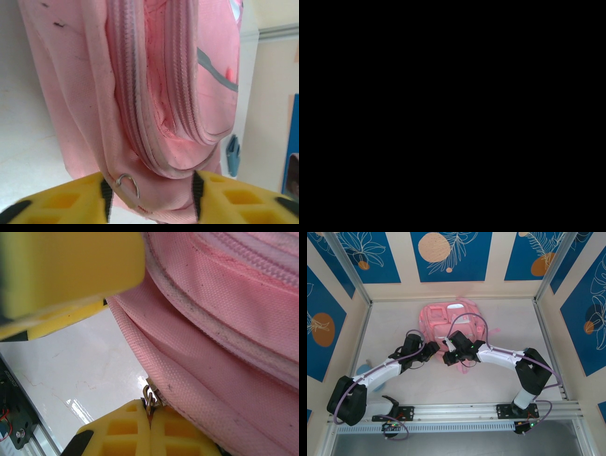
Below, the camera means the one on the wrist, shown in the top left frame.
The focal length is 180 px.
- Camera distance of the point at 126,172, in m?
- About 0.085 m
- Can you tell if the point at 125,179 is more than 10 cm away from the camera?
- Nope
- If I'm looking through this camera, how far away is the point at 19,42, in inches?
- About 5.1 in
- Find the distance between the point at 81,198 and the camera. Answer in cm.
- About 6.6 cm
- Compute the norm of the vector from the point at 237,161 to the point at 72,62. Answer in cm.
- About 57.3 cm
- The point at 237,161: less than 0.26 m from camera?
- Nope
